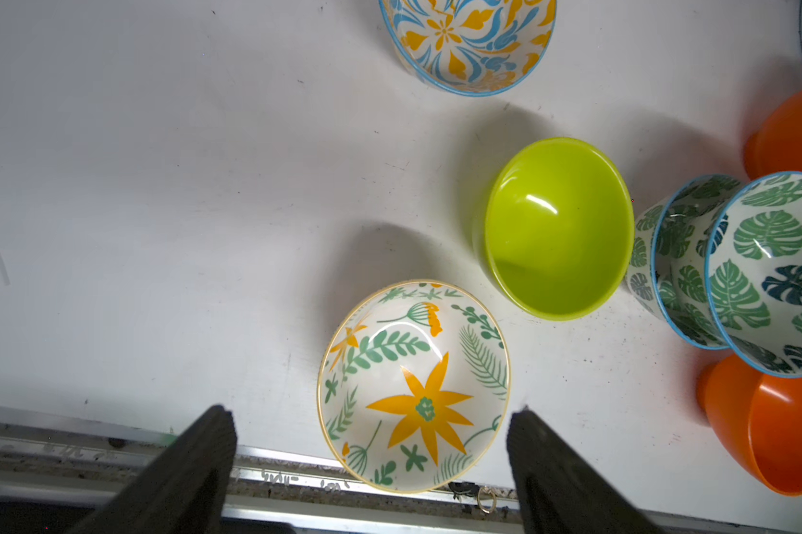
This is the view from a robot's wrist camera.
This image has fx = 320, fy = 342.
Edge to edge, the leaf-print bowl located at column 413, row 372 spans 120 mm.
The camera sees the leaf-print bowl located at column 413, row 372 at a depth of 238 mm.
